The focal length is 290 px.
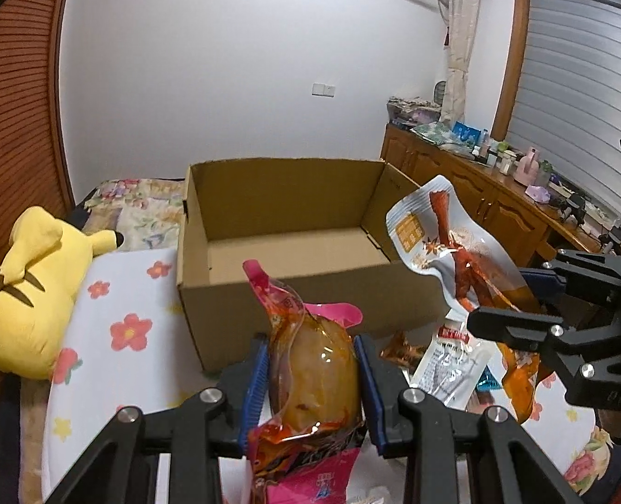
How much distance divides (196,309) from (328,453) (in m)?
0.130

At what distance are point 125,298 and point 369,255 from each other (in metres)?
0.352

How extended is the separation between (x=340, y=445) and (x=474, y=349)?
0.233 meters

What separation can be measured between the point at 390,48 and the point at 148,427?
2.289 meters

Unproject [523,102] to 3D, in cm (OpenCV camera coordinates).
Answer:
(133.9, -98.5, 124.7)

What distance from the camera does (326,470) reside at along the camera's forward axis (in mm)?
91

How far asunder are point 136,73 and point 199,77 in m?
0.419

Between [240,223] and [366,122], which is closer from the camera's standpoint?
[240,223]

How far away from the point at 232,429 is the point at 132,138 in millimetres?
1998

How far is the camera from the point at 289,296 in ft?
0.417

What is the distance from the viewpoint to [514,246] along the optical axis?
111.0 centimetres

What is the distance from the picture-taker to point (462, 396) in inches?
8.73

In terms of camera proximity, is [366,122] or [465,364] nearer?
[465,364]

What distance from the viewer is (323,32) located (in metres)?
1.476

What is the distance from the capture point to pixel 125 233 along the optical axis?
0.796 m

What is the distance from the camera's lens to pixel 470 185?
1.356m

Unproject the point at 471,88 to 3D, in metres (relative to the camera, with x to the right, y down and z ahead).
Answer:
(1.134, -1.190, 1.555)

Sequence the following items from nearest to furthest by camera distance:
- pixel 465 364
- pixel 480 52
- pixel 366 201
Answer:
pixel 465 364, pixel 366 201, pixel 480 52

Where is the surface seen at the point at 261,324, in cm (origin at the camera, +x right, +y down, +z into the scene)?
(-3.7, 5.5, 21.0)

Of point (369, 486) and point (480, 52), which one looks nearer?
point (369, 486)

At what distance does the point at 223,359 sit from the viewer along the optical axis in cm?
23.0

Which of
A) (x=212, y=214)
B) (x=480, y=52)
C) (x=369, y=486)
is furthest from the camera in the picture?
(x=480, y=52)

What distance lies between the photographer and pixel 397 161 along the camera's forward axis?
196.5 centimetres
